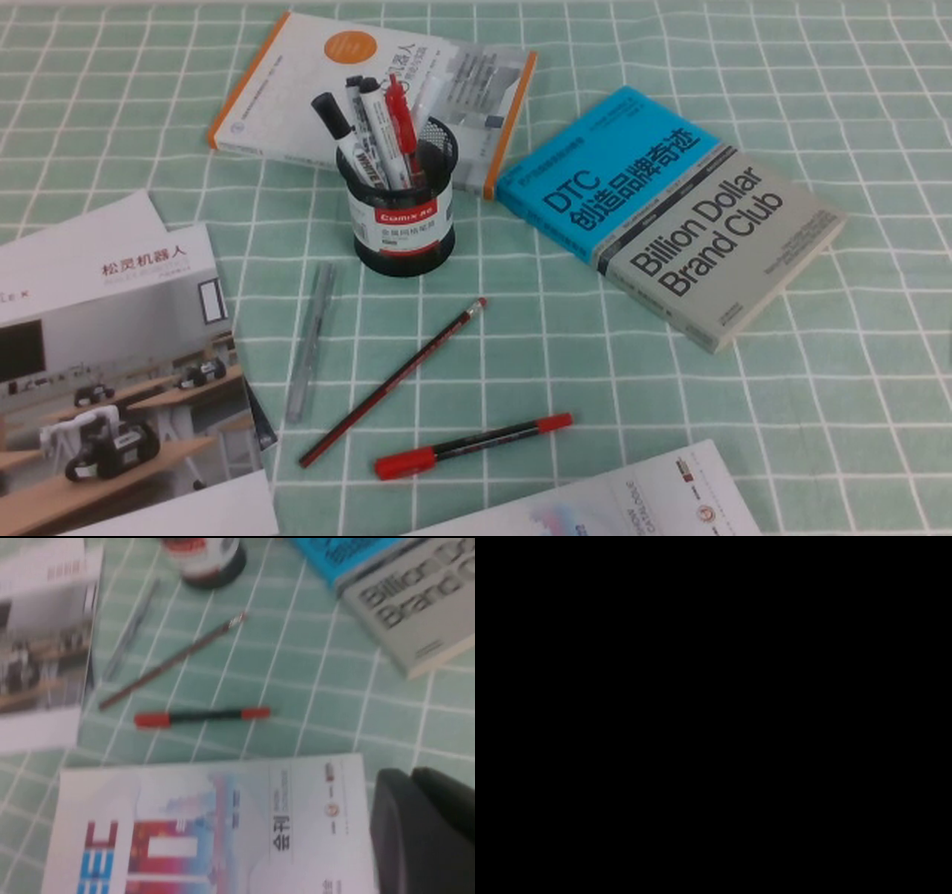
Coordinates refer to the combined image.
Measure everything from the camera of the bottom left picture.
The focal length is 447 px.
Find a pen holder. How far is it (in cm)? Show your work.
Position in the image: (212, 560)
Edges: (174, 563), (246, 563)
Apparent size = 246 - 174 = 72 px
Actual size ≈ 8.5 cm
Distance = focal length × actual size / apparent size = 447 × 8.5 / 72 = 52.8 cm
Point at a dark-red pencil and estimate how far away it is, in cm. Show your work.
Position in the image: (171, 660)
Edges: (99, 708), (246, 614)
Apparent size = √((246 - 99)² + (708 - 614)²) = 174 px
Actual size ≈ 19.6 cm
Distance = focal length × actual size / apparent size = 447 × 19.6 / 174 = 50.4 cm
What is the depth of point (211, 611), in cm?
52.2
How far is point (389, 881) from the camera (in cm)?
10.6
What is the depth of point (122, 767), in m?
0.457
